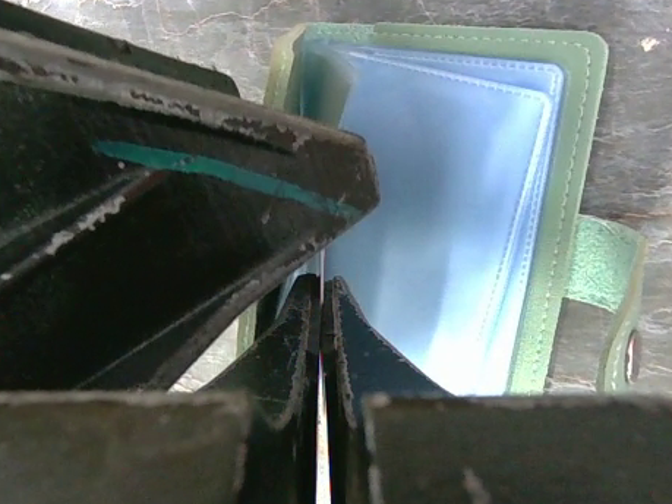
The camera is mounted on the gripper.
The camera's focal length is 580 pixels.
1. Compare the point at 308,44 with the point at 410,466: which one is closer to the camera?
The point at 410,466
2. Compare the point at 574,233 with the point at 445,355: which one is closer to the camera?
The point at 574,233
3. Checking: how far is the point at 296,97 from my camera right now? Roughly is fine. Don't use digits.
Sixteen centimetres
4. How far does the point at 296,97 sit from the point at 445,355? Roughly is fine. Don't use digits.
Eight centimetres
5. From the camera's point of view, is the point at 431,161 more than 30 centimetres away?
No
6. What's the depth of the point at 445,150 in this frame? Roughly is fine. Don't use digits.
Fifteen centimetres
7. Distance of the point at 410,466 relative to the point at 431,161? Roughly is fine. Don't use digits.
Twelve centimetres
